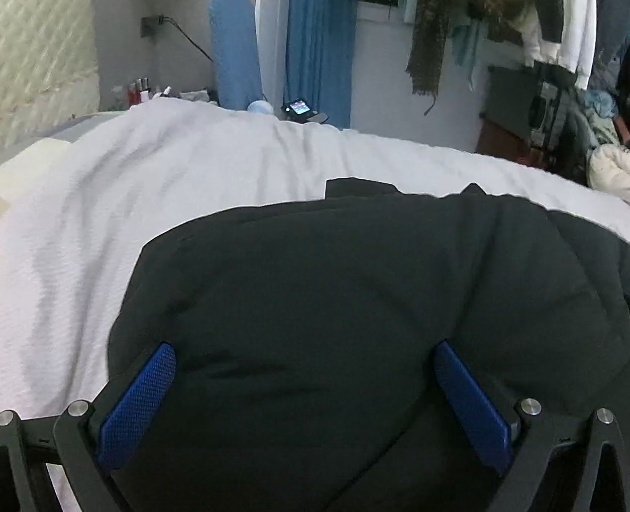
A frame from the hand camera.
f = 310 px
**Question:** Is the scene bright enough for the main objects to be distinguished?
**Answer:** Yes, it is adequately lit.

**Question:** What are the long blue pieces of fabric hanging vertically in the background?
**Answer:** They appear to be curtains.

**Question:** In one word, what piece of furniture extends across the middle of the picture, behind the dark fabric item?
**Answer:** Bed

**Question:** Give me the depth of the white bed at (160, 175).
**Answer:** ~0.397m

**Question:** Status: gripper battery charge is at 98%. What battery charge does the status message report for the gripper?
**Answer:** The gripper battery charge is reported as 98%.

